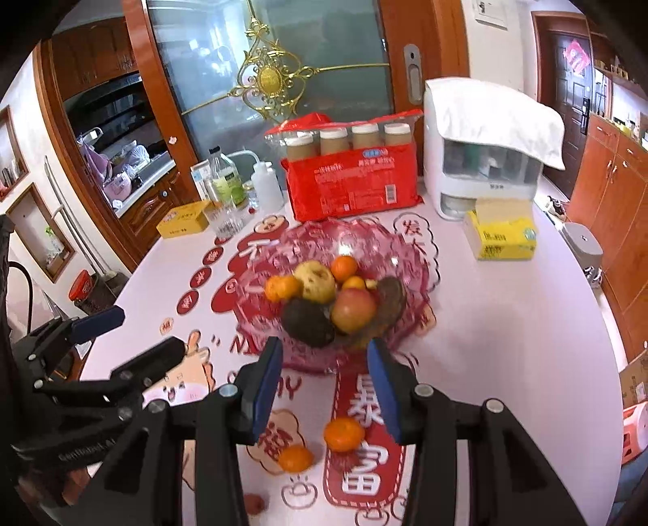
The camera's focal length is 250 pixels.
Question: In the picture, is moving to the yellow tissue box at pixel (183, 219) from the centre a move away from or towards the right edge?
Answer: Away from.

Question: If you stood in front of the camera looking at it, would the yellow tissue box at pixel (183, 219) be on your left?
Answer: No.

